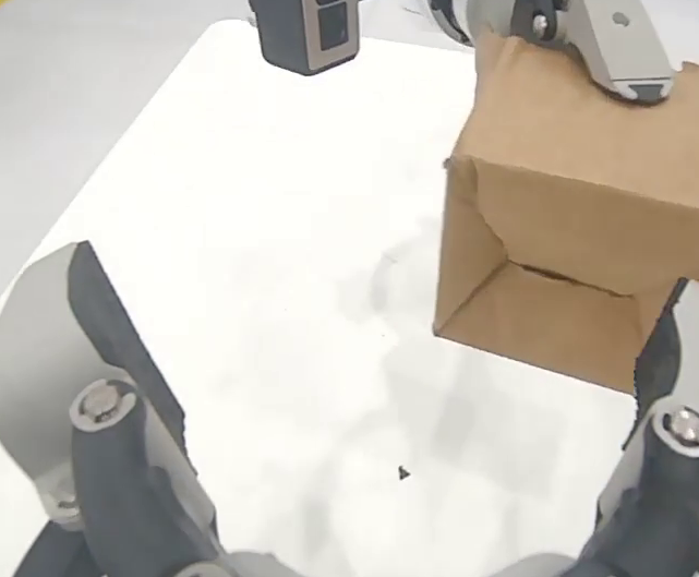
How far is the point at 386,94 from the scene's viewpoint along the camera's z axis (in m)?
0.578

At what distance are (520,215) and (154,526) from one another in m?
0.109

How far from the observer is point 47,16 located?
189.1cm

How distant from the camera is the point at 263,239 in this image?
1.511ft

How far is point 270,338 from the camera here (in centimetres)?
40.4

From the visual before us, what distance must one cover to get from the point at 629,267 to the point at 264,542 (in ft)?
0.907

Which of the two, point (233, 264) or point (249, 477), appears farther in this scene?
point (233, 264)

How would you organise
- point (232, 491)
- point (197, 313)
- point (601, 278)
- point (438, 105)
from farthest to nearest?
point (438, 105) > point (197, 313) > point (232, 491) > point (601, 278)

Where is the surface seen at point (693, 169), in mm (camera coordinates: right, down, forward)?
(87, -30, 122)

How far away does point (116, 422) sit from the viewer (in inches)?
3.19

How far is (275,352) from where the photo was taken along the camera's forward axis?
398 mm

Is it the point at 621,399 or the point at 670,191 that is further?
the point at 621,399

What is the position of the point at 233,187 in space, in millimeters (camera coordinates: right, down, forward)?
(-108, -95, 496)

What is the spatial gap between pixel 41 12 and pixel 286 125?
6.339ft

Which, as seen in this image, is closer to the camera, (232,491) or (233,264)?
(232,491)

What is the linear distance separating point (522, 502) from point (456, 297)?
22.0 cm

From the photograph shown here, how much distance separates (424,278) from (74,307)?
35.7 centimetres

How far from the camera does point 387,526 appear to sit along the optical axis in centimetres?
32.7

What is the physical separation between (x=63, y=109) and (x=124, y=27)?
1.545 ft

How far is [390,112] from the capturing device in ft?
1.831

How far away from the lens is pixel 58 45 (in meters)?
1.779

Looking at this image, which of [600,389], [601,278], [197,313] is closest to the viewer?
[601,278]

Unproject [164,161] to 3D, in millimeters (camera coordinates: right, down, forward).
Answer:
(-180, -123, 517)
